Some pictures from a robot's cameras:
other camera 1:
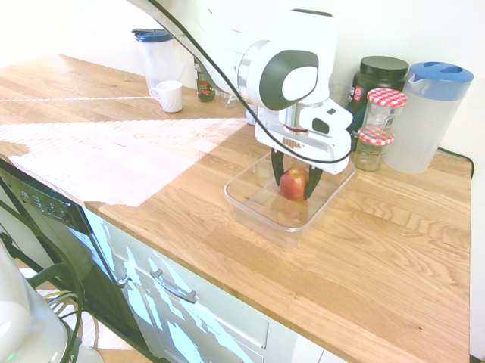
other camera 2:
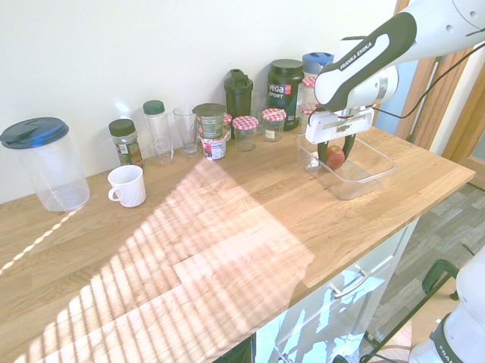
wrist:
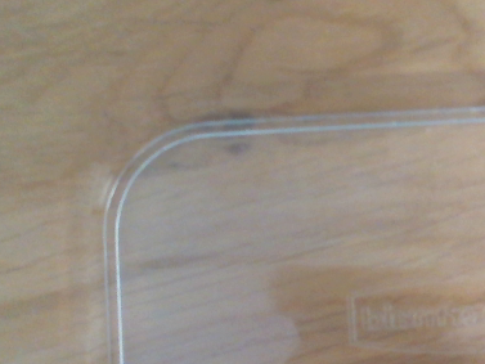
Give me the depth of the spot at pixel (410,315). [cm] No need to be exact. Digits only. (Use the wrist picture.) 17
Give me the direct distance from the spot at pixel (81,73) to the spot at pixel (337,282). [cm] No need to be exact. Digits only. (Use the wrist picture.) 7
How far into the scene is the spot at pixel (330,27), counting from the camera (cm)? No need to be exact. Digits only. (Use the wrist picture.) 18
